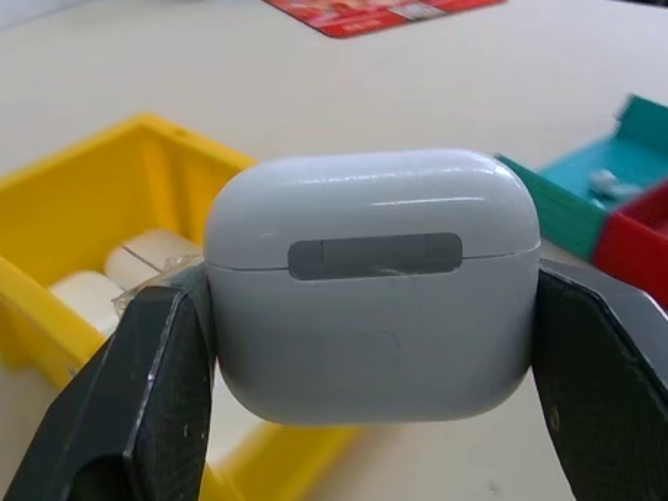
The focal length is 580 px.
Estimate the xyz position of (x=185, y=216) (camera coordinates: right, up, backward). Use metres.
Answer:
(-0.075, 0.017, -0.284)

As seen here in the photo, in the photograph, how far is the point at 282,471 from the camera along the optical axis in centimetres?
17.7

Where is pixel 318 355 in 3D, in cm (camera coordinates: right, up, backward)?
(-0.3, -1.6, -9.0)

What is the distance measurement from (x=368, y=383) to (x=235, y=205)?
1.36 inches

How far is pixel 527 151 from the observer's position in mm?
425

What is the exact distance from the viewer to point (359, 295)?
86 mm

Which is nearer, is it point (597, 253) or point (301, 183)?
point (301, 183)

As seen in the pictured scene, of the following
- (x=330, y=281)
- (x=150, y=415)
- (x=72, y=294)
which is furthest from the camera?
(x=72, y=294)

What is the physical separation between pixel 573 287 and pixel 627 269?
0.239 meters

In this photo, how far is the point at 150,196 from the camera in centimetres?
29.3

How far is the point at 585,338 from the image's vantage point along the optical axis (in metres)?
0.079

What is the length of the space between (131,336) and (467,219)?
4.9 cm

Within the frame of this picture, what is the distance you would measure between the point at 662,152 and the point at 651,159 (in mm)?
13

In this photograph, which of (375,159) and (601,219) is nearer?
(375,159)

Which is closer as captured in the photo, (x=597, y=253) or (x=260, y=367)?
(x=260, y=367)

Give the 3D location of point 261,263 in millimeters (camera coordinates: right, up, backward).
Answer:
(-11, -2, -86)

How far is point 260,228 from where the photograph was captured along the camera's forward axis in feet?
0.279

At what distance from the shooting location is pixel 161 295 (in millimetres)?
84

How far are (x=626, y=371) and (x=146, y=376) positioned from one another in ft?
0.181

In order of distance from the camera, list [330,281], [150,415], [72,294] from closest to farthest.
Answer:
1. [150,415]
2. [330,281]
3. [72,294]

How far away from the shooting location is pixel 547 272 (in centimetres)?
9.2

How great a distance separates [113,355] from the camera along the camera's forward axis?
0.229 feet

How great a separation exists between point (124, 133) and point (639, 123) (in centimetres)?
35.3
